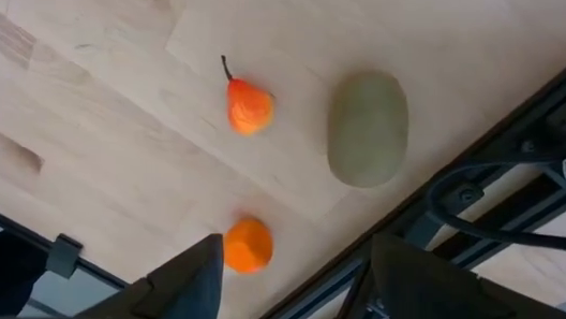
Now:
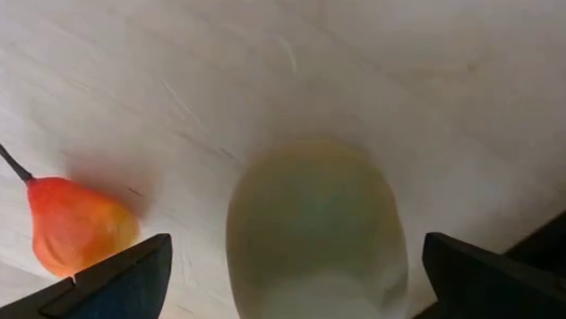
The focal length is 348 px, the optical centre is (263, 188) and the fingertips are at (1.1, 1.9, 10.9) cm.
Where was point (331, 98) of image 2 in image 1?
[383, 53]
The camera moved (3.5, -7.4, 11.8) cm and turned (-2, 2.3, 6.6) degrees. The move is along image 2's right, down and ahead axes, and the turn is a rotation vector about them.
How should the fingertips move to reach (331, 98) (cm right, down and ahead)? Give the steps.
Same point in image 1: (383, 53)
Lens distortion: small
Corrected for the turn = (383, 53) rotated by (2, -2.3, -6.6) degrees = (352, 28)
Shift in y = 28 - 98 = -70 px
Pixels from centre = 28 - 188 = -160 px
Depth = (focal length · move down - pixels from centre · move ahead) / shift = (348 · (-7.4) - (-160) · 11.8) / (-70) = (-2575.2 - (-1888)) / (-70) = -687.2 / (-70) = 9.8 cm
Right of the camera = (x - centre x) · depth / focal length = (331 - 263) · 9.8 / 348 = 1.9 cm
Down from the camera = (y - centre y) · depth / focal length = (98 - 188) · 9.8 / 348 = -2.5 cm
From the fingertips = (right, down, depth) - fingertips = (1.9, -2.5, 9.8) - (1.1, 1.9, 10.9) = (0.8, -4.4, -1.1) cm
Would closing now pinch that exact spot? no
